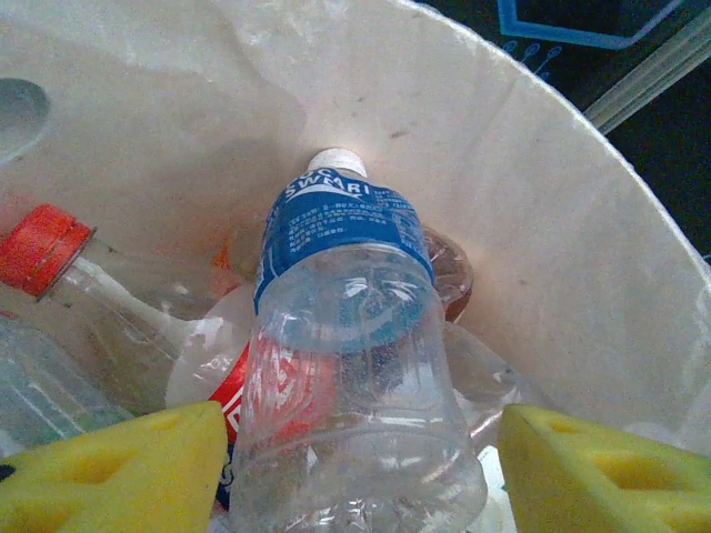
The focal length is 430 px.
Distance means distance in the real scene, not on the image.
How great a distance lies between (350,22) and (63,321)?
0.486 feet

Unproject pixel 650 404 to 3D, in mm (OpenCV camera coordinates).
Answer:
(106, 50, 154)

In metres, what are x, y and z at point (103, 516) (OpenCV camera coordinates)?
(-0.031, 0.031, 0.053)

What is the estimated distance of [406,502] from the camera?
0.089m

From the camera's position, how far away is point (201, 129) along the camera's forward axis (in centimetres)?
17.0

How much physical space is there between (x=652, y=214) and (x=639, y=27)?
0.505 m

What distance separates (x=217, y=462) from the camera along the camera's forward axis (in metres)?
0.088

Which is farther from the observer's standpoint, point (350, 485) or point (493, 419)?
point (493, 419)

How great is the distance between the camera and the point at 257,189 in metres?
0.212

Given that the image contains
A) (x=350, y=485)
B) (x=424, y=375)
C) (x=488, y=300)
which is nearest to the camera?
(x=350, y=485)

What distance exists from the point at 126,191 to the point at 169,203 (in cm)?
2.2

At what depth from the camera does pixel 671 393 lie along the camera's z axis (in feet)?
0.488

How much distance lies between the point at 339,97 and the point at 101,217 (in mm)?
105

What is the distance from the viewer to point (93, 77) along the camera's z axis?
0.418 feet

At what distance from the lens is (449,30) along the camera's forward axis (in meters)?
0.149

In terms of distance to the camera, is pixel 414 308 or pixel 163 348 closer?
pixel 414 308

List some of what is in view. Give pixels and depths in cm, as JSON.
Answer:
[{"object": "bin", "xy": [534, 189], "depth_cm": 17.2}, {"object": "blue label", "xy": [344, 221], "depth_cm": 13.5}, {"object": "red-capped bottle", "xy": [46, 250], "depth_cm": 14.1}]

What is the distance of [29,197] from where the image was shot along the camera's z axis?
141mm
